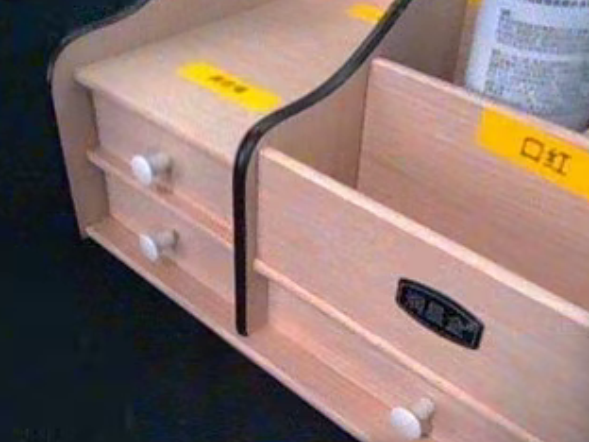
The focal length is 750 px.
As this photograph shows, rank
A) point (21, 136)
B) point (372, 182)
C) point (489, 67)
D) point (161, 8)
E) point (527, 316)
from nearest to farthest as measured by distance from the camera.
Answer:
point (527, 316) → point (489, 67) → point (372, 182) → point (161, 8) → point (21, 136)

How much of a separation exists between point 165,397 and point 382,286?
0.100 meters

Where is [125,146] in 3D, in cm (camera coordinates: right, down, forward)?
(-7.2, -3.1, 31.9)

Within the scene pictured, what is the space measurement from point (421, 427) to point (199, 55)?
0.184 metres

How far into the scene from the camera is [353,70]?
27.5 centimetres

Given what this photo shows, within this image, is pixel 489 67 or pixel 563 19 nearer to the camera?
pixel 563 19

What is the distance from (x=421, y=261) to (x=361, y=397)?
0.078 meters

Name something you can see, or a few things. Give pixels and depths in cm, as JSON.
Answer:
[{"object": "tiered storage box", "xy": [557, 310], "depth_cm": 19.2}]

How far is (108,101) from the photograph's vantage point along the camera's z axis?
0.314 metres

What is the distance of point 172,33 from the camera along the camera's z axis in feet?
1.137

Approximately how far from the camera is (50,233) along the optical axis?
0.362m

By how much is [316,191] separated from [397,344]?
56 mm

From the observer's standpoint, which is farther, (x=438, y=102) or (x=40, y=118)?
(x=40, y=118)

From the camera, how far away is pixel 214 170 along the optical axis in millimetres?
279

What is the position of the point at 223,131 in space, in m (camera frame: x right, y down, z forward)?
(-0.026, -0.032, 0.278)

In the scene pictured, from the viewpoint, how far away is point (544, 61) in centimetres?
24.4

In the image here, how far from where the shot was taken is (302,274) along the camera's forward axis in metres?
0.263

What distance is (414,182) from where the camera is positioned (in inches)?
11.23
